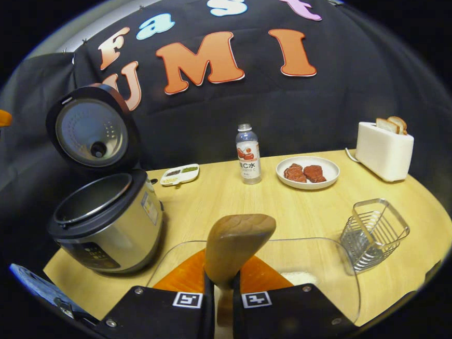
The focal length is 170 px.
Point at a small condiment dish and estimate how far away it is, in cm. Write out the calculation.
Location: (179, 174)
Endpoints: (160, 179), (199, 171)
Span in the image = √((199 − 160)² + (179 − 171)²) = 40 px
Real span ≈ 16.8 cm
Distance = focal length × real span ÷ span in the image = 170 × 16.8 ÷ 40 = 71.4 cm
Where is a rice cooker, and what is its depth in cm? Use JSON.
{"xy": [108, 231], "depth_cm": 18.8}
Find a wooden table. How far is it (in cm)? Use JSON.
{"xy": [219, 198], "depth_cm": 47.0}
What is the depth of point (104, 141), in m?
0.309
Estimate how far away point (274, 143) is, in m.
0.700
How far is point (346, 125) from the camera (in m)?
0.582
